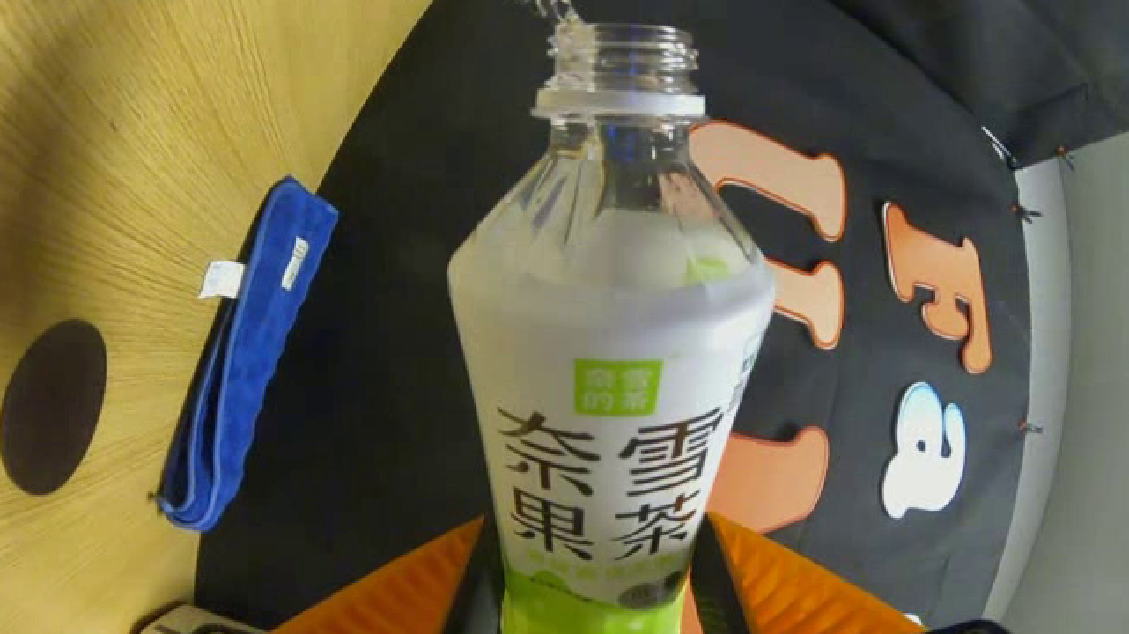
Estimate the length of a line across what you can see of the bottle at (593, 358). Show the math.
Actual span ≈ 4.7 cm
Edge pixels: (470, 377), (764, 332)
Span in pixels = sqrt((764 - 470)^2 + (377 - 332)^2) = 297 px
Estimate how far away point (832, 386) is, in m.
0.676
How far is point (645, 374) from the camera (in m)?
0.076
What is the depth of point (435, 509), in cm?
48.1
